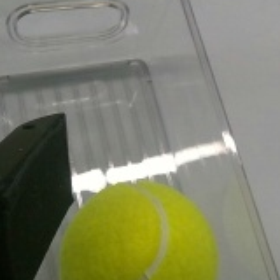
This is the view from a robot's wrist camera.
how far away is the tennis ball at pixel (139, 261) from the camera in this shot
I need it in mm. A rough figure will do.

It's about 133 mm away.

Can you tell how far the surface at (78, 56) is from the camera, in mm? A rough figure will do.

The surface at (78, 56) sits about 235 mm away.

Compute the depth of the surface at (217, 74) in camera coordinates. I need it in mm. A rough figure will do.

Close to 248 mm.

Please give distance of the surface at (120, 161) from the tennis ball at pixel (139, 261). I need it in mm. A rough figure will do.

That's roughly 92 mm.

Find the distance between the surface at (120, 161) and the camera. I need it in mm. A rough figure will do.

Maybe 220 mm.

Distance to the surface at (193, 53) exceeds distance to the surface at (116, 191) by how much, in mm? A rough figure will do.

The surface at (193, 53) is farther by 97 mm.

